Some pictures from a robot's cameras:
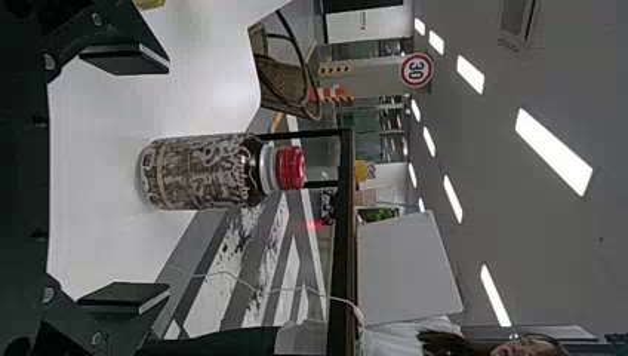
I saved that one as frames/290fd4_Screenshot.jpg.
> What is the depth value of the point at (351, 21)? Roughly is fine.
It's roughly 9.5 meters from the lens.
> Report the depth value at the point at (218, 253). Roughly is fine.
It's about 2.2 meters away.
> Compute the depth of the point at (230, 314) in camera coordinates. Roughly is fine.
2.3 meters, roughly.
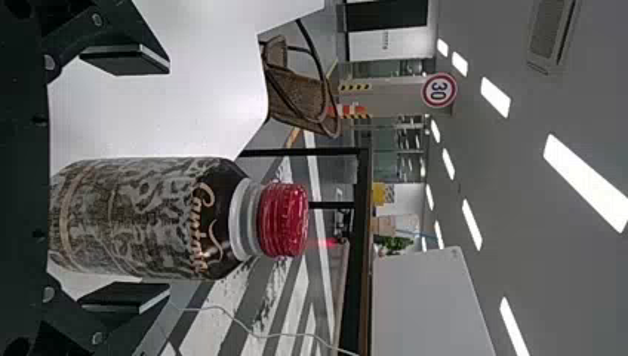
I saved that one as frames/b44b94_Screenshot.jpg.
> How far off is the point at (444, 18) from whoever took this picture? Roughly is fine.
Close to 8.2 meters.
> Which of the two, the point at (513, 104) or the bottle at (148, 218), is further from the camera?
The more distant is the point at (513, 104).
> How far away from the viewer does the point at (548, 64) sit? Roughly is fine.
Approximately 3.2 meters.
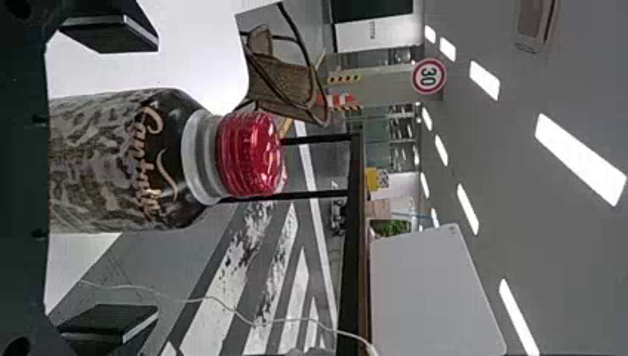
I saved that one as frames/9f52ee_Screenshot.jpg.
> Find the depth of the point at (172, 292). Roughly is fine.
I'd say 1.6 meters.
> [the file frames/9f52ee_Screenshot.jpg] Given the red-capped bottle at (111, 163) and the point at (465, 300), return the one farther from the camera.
Farther: the point at (465, 300)
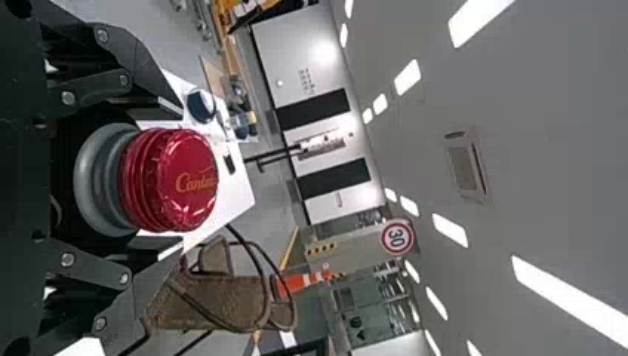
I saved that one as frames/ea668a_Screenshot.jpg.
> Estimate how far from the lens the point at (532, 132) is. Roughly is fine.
It's about 2.5 meters away.
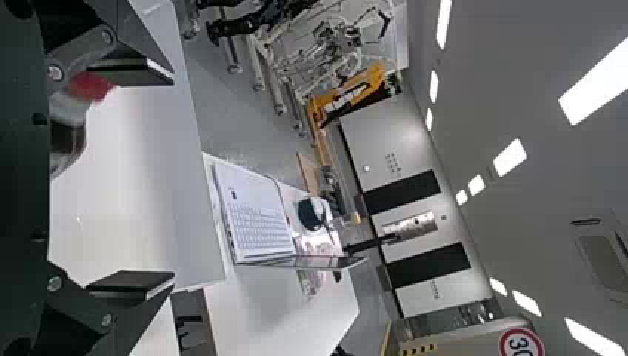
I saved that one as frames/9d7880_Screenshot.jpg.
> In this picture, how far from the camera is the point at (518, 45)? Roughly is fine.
3.3 meters.
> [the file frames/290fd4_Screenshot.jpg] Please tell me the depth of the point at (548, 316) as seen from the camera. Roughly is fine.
That's 3.2 meters.
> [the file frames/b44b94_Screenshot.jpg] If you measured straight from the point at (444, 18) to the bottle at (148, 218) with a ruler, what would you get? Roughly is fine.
Close to 9.7 meters.
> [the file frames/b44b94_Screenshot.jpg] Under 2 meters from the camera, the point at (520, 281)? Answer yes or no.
No
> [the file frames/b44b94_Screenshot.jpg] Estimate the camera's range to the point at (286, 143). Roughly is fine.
Approximately 3.4 meters.
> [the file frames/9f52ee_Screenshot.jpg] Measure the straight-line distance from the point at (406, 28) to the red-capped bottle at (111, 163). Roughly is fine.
roughly 10.4 meters
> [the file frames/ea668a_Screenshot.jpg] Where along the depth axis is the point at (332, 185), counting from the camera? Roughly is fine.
About 10.3 meters from the camera.
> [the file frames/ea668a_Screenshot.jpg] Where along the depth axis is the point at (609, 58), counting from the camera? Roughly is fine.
I'd estimate 1.7 meters.
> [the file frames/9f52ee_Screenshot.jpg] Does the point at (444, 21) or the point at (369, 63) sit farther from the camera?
The more distant is the point at (369, 63).
